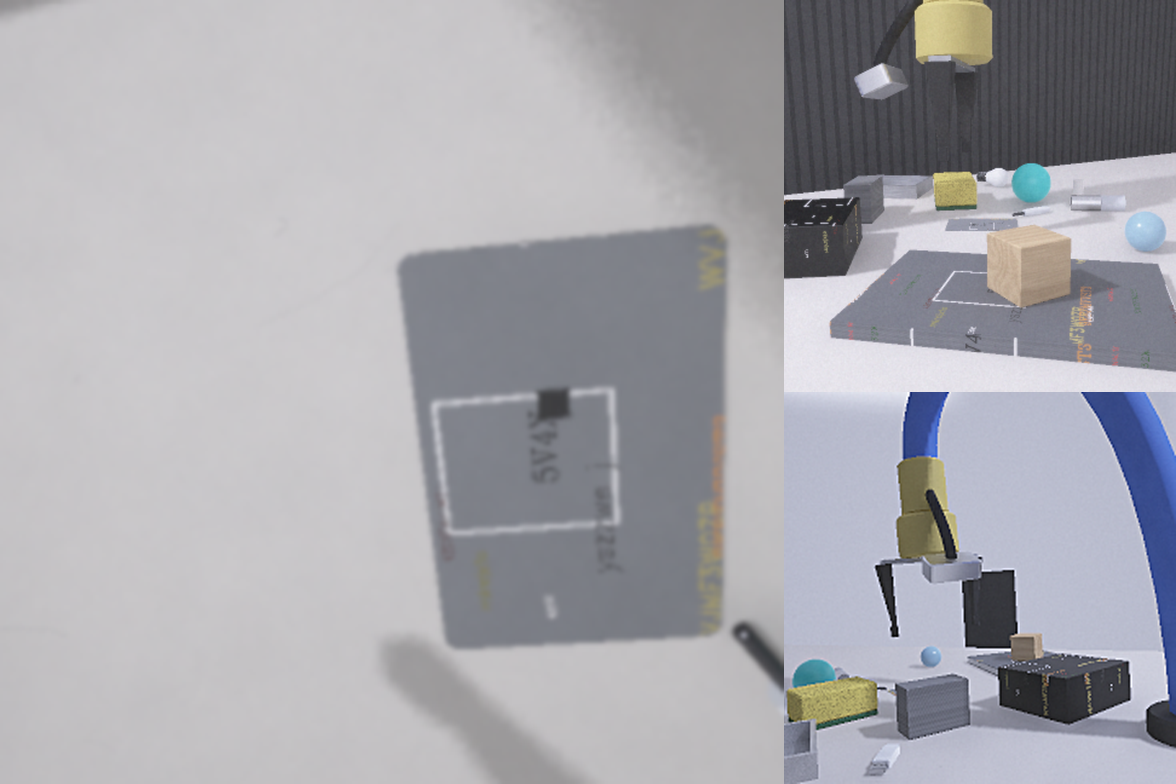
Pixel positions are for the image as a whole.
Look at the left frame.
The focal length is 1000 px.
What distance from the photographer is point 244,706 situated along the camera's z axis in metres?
0.220

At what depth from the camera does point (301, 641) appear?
0.692 ft

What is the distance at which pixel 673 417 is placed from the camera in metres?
0.180

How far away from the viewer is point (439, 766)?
0.742 ft

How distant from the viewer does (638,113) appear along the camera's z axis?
15.4 centimetres

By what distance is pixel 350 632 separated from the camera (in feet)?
0.685

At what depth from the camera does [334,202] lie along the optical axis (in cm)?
16.4

